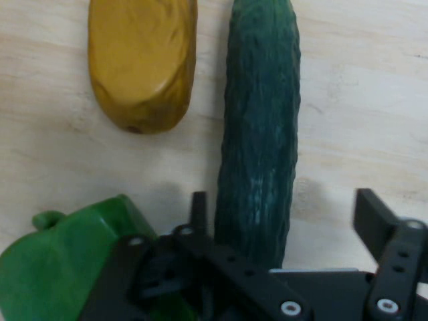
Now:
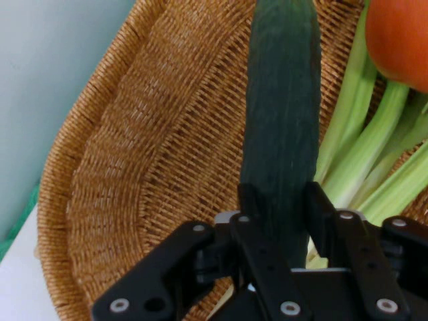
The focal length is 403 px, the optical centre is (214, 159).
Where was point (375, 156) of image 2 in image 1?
out of view
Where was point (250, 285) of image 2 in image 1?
on the gripper
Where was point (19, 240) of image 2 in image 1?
out of view
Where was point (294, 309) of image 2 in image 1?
on the gripper
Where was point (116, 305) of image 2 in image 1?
out of view
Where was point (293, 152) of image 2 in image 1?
moved
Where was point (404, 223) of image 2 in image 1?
out of view
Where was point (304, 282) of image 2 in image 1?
on the gripper
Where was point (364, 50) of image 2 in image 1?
out of view
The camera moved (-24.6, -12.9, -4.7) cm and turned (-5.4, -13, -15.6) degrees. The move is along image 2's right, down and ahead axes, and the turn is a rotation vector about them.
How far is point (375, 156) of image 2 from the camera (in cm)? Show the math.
Same point in image 1: out of view, so can't triangulate
Depth by eye ≈ 27.3 cm
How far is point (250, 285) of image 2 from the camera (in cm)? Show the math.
Same point in image 1: it moves with the camera, so can't triangulate
Depth by eye ≈ 11.2 cm
